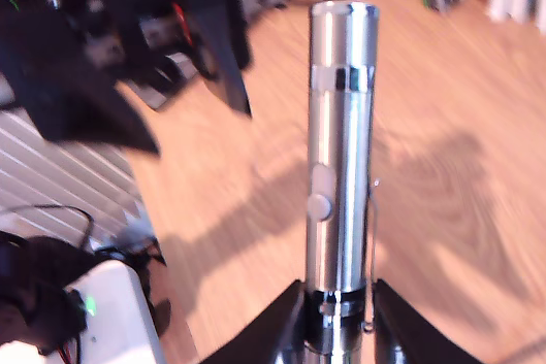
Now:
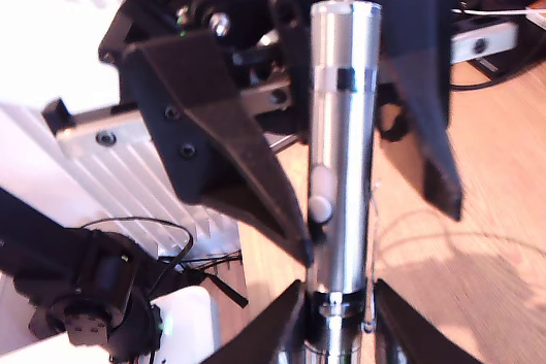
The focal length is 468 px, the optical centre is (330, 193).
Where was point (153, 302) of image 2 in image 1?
[68, 286]
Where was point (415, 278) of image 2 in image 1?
hidden
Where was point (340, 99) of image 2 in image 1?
moved
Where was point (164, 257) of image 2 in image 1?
[101, 248]
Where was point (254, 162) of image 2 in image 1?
moved
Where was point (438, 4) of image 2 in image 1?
moved
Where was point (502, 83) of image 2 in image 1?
out of view
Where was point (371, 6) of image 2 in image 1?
moved
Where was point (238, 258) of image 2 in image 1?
hidden
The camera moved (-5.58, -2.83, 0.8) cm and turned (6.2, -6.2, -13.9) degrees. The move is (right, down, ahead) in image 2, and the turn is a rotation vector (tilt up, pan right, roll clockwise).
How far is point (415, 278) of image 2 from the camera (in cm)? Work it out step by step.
Match in image 1: hidden, so can't triangulate
Depth by eye ≈ 48.7 cm
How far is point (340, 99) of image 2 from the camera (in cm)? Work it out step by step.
Match in image 1: it moved, so can't triangulate
Depth by eye ≈ 10.3 cm
